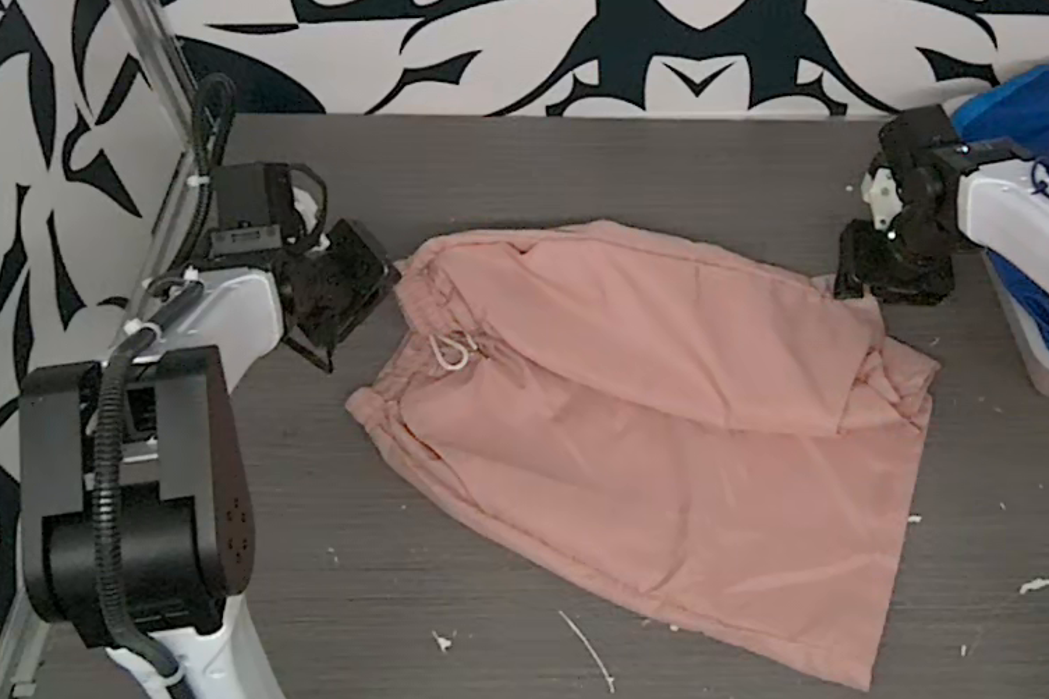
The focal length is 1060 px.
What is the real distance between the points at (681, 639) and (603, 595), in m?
0.07
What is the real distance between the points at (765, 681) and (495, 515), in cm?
26.2
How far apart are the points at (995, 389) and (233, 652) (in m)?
0.71
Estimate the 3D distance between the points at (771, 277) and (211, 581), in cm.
64.5
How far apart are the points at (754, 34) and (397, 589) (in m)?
0.69
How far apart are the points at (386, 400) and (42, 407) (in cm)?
46.4
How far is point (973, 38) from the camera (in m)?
1.21
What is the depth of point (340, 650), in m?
0.88
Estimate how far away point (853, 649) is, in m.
0.85
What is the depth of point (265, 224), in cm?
79.6
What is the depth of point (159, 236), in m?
1.21
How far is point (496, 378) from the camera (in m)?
0.99
